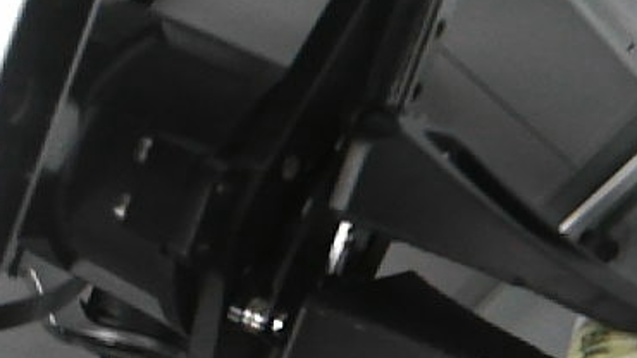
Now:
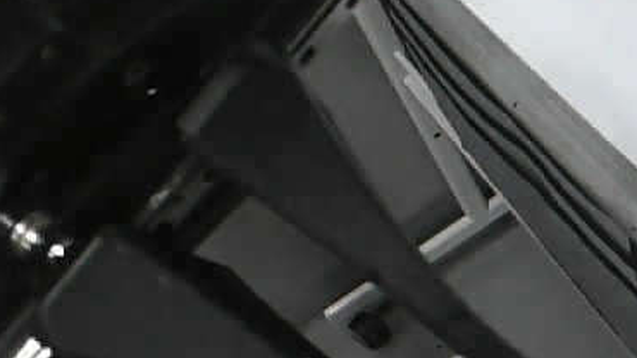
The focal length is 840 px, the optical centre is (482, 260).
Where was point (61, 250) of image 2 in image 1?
[280, 323]
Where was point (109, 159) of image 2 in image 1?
[294, 248]
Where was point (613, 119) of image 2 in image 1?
out of view
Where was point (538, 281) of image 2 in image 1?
out of view
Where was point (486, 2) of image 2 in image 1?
out of view
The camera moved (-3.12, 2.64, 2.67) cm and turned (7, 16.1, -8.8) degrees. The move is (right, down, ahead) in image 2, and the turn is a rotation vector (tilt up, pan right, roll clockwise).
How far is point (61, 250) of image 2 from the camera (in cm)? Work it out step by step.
Match in image 1: (280, 323)
Lens distortion: small
Corrected for the turn = (280, 323) rotated by (-7, -16.1, 8.8) degrees = (-18, 386)
Parallax in y = 386 - 250 = 136 px
Pixels from centre = 386 - 260 = 126 px
Depth = (focal length * move down - pixels from centre * move ahead) / parallax = (840 * 2.64 - 126 * 2.67) / 136 = (2217.6 - 336.42) / 136 = 1881.18 / 136 = 13.8 cm
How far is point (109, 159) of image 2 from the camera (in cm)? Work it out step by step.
Match in image 1: (294, 248)
Lens distortion: small
Corrected for the turn = (294, 248) rotated by (-7, -16.1, 8.8) degrees = (18, 304)
Parallax in y = 304 - 159 = 145 px
Pixels from centre = 304 - 260 = 44 px
Depth = (focal length * move down - pixels from centre * move ahead) / parallax = (840 * 2.64 - 44 * 2.67) / 145 = (2217.6 - 117.48) / 145 = 2100.12 / 145 = 14.5 cm
